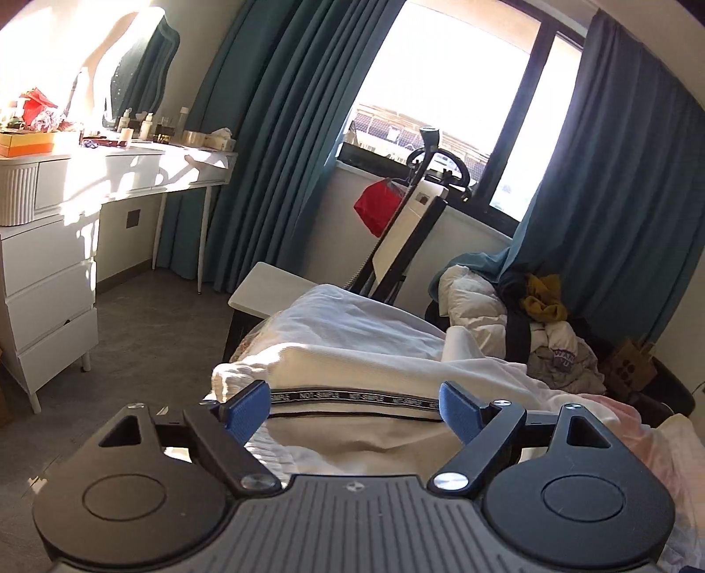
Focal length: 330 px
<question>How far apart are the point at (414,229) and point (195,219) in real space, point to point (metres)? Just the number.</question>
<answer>1.27</answer>
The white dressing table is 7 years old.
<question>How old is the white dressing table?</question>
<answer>7 years old</answer>
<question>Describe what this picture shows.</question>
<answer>A sunlit bedroom with rumpled white bedding, a white dressing table with a mirror, blue curtains by a large window, a pile of clothes, and a dark gripper with blue-tipped fingers in front.</answer>
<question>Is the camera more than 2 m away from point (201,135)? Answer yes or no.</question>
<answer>No.</answer>
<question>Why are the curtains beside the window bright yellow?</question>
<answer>The curtains aren't yellow; they are a dark teal blue.</answer>
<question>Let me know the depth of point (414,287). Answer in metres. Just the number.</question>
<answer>1.64</answer>
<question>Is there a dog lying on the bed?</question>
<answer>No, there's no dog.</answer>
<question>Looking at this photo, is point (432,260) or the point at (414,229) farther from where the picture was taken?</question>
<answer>point (432,260)</answer>
